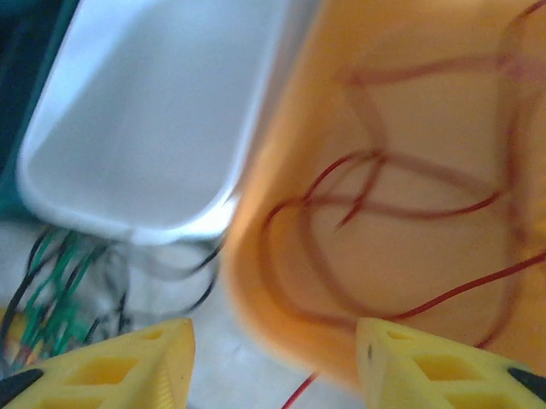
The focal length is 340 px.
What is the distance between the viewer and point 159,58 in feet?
0.973

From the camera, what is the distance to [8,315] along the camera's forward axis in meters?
0.233

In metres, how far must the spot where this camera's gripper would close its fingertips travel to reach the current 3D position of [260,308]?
0.080

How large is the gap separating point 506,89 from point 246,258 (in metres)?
0.198

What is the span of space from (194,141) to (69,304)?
0.161 m

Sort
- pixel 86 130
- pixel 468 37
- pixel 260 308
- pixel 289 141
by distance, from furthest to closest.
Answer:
pixel 86 130, pixel 468 37, pixel 289 141, pixel 260 308

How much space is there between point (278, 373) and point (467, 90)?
0.223 metres

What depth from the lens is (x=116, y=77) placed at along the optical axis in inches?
11.15

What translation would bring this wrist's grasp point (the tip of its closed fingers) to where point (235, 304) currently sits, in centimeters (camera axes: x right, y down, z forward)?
(-1.9, 1.2, 7.2)

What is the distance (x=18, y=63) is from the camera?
34.6cm

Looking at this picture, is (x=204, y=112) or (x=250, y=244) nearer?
(x=250, y=244)

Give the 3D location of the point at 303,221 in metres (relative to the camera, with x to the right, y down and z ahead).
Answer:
(0.020, 0.009, 0.225)

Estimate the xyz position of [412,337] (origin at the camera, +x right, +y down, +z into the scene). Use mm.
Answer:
(32, 30, 77)

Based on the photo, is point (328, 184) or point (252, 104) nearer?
point (252, 104)

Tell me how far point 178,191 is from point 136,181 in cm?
4.0

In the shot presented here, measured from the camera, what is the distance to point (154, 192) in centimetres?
26.4

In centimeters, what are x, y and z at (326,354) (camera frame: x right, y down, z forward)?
(2.6, 7.1, 16.3)

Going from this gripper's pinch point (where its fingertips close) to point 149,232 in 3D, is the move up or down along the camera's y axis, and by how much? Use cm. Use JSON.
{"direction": "up", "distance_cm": 2.2}

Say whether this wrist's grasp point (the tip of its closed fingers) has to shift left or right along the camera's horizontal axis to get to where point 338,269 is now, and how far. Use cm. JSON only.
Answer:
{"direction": "right", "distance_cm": 4.1}

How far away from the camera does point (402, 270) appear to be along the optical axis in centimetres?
20.5

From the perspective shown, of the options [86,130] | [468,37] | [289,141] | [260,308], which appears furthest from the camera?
[86,130]

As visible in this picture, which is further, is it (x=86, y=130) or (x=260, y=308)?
(x=86, y=130)

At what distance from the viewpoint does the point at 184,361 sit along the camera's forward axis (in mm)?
84

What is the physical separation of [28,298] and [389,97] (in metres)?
0.317

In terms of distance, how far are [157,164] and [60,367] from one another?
0.223 metres

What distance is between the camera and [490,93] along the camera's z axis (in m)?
0.217

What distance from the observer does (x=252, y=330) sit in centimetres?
16.1
